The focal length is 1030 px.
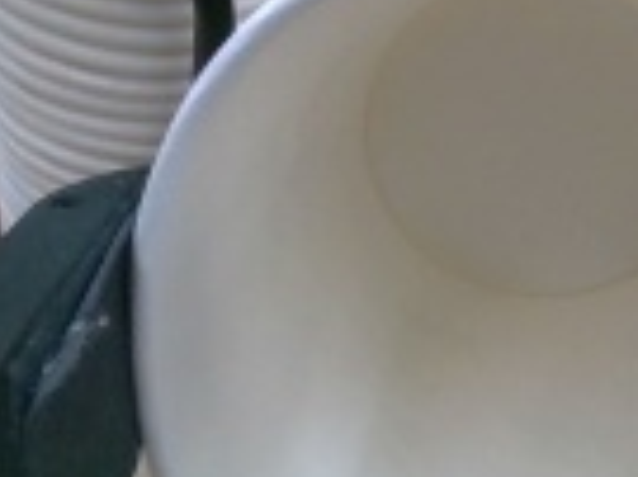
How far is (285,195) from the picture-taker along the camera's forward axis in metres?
0.102

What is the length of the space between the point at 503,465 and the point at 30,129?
13.2 cm

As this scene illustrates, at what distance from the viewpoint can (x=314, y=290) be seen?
105 millimetres

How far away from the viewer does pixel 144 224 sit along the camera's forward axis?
8.3 centimetres

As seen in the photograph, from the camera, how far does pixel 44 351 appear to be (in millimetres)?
73

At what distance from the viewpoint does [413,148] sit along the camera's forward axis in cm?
11.6

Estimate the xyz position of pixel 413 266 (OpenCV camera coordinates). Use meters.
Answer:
(0.011, 0.003, 0.119)

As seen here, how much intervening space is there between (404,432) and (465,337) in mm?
15

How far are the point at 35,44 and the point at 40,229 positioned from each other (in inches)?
4.26

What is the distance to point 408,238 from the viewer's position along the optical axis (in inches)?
4.78

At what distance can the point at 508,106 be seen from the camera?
10.9 centimetres

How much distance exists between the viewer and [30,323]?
0.073 meters

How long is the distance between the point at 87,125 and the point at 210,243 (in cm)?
11.1

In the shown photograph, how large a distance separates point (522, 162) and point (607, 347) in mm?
22

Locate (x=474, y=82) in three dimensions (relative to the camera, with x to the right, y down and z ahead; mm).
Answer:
(17, -17, 109)

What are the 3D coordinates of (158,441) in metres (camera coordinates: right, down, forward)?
(-0.013, 0.017, 0.087)

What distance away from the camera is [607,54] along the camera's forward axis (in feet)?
0.340

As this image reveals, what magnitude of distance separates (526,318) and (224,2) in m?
0.073
